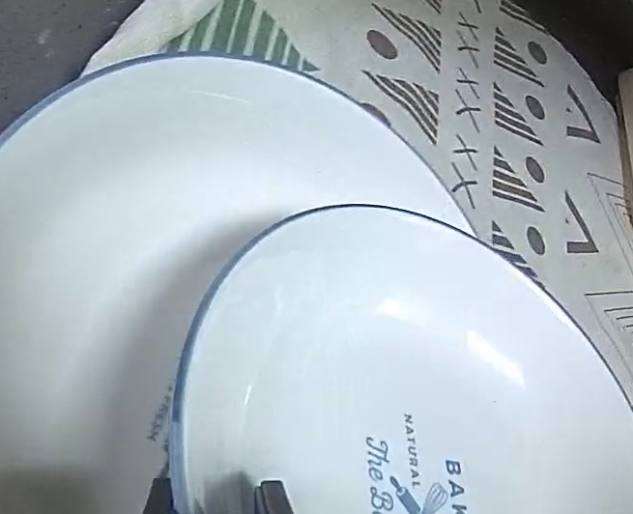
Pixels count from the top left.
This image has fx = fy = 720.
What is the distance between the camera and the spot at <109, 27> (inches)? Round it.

9

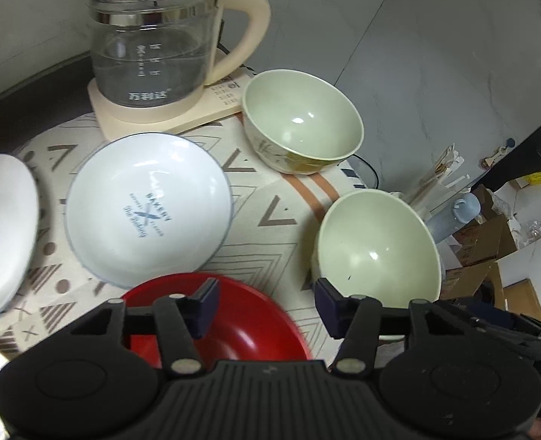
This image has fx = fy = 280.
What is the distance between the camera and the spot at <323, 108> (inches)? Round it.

14

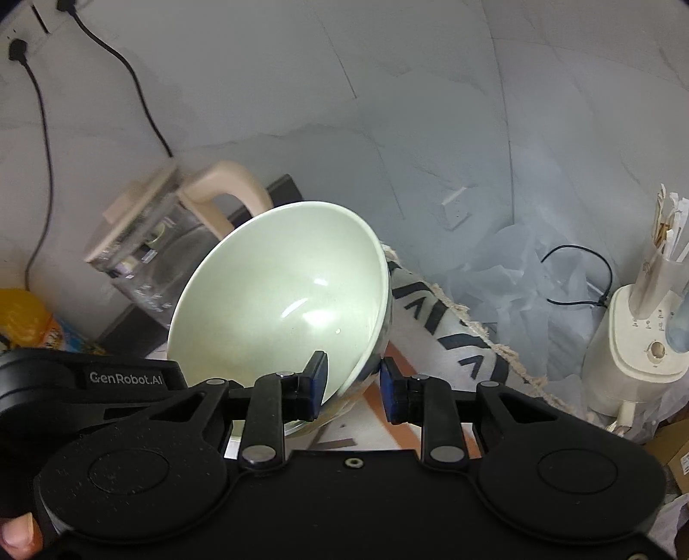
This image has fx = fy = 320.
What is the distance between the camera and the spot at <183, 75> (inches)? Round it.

13

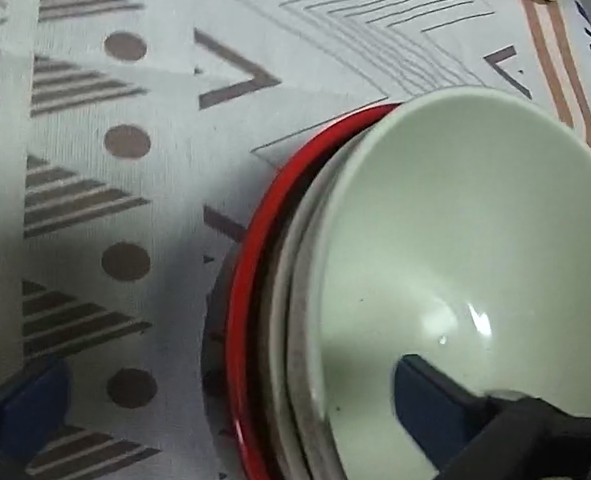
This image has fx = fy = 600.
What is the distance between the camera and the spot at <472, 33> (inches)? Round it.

14

